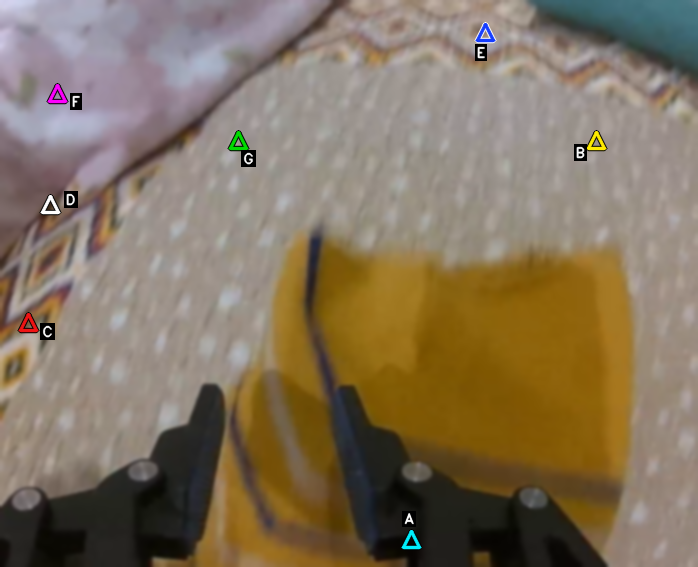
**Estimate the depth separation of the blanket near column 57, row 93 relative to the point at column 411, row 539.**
22.4cm.

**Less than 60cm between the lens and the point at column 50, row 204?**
Yes.

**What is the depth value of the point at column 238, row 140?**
37.4cm.

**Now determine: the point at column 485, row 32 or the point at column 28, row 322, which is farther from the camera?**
The point at column 485, row 32.

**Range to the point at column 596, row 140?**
31.2cm.

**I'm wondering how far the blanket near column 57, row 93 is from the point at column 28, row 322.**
23.9cm.

